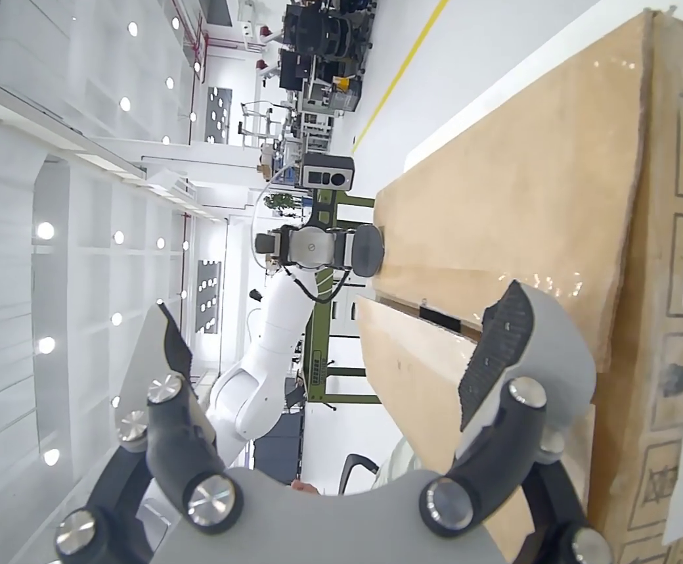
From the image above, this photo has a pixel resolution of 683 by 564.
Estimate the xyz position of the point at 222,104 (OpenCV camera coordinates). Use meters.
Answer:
(-2.282, -3.364, 5.833)

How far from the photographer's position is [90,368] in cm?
452.2

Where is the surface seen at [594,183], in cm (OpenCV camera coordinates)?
(8.8, -3.5, 10.3)

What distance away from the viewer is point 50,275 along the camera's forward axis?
396.0 cm

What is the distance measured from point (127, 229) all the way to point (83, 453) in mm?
3537

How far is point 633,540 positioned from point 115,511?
6.43 inches

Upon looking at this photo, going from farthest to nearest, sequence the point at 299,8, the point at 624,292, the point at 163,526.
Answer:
the point at 299,8 → the point at 163,526 → the point at 624,292

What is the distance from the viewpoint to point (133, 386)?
8.3cm

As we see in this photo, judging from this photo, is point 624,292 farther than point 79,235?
No

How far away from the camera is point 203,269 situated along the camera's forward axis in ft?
20.663

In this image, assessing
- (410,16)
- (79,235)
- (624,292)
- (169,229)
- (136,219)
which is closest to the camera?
(624,292)

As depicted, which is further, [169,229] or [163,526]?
[169,229]

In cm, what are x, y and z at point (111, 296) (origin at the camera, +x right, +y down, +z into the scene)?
(-368.0, 22.2, 488.4)

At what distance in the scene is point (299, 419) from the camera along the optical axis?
5126 mm

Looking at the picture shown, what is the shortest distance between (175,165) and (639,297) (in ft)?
19.785

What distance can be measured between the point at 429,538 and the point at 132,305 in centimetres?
647.1

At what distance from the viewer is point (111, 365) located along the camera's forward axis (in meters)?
4.973

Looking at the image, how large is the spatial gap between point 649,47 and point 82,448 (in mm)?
6294

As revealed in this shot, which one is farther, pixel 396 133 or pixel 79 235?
pixel 79 235

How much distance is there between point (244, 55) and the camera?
569.8 cm

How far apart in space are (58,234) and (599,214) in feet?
18.172

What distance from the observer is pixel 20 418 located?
3.541 m

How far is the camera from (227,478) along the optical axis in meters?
0.059
